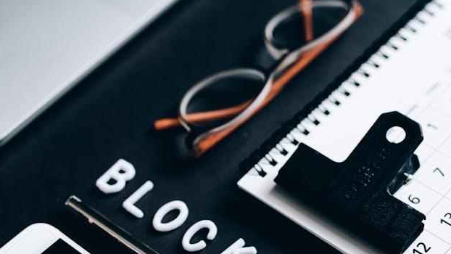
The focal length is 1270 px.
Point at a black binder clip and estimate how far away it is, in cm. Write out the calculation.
Position in the image: (364, 183)
Edges: (277, 174), (423, 215)
Size in pixels = sqrt((423 - 277)^2 + (215 - 174)^2) = 152 px
Real size ≈ 6.6 cm
Depth = focal length * real size / size in pixels = 1270 * 6.6 / 152 = 55.1 cm
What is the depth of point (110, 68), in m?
0.639
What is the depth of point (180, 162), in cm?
59.9
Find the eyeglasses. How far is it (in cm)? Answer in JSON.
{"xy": [257, 83], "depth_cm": 62.5}
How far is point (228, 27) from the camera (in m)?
0.652
